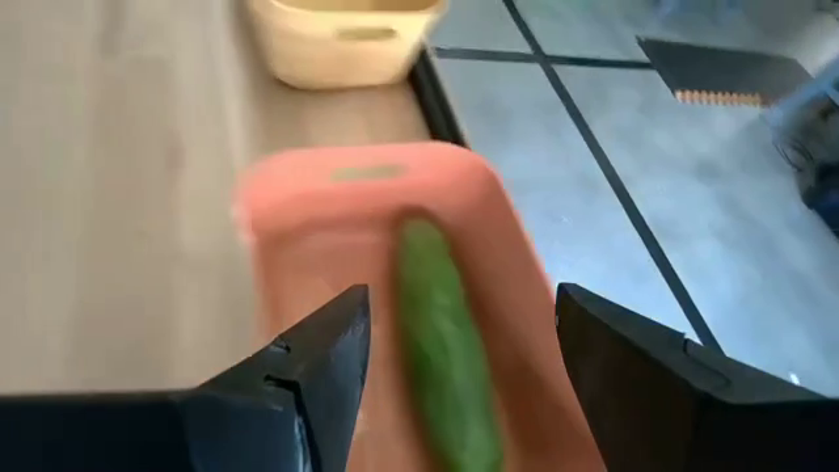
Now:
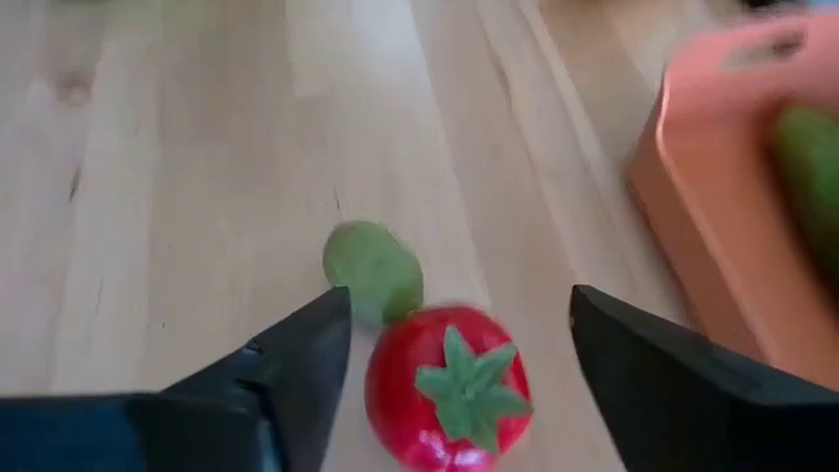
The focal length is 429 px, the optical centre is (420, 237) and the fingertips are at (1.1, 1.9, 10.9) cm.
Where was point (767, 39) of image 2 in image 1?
[363, 164]
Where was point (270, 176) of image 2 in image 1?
out of view
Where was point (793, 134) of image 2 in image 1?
[404, 244]
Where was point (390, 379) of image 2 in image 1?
out of view
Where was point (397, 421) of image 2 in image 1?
out of view
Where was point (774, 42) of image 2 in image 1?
[371, 166]
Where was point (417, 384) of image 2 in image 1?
out of view
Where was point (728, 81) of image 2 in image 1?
[339, 194]
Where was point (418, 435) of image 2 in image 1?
out of view
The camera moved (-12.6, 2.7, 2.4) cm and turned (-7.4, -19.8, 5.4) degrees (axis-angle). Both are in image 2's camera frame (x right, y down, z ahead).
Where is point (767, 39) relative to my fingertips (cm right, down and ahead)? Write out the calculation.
Match in image 1: (363, 164)
Lens distortion: small
Corrected for the turn = (363, 164) rotated by (7.4, 19.8, -5.4) degrees = (504, 103)
Shift in x = 504 - 767 = -263 px
Pixels from centre = 504 - 420 = 84 px
Depth = (focal length · move right - pixels from centre · move ahead) / shift = (429 · (-12.6) - 84 · 2.4) / (-263) = (-5405.4 - 201.6) / (-263) = -5607 / (-263) = 21.3 cm
Right of the camera ≈ 17.5 cm
Down from the camera ≈ -9.9 cm
Offset = (right, down, depth) - fingertips = (17.5, -9.9, 21.3) - (1.1, 1.9, 10.9) = (16.4, -11.8, 10.4) cm
Is that point where the fingertips would close? no
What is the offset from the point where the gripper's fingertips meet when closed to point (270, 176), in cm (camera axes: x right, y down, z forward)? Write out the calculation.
Match in image 1: out of view, so can't triangulate
Depth ≈ 26.7 cm
Right of the camera = (x - centre x) · depth / focal length = (270 - 420) · 26.7 / 429 = -9.3 cm
Down from the camera = (y - centre y) · depth / focal length = (176 - 237) · 26.7 / 429 = -3.8 cm
Offset = (right, down, depth) - fingertips = (-9.3, -3.8, 26.7) - (1.1, 1.9, 10.9) = (-10.4, -5.7, 15.8) cm
Is that point where the fingertips would close? no
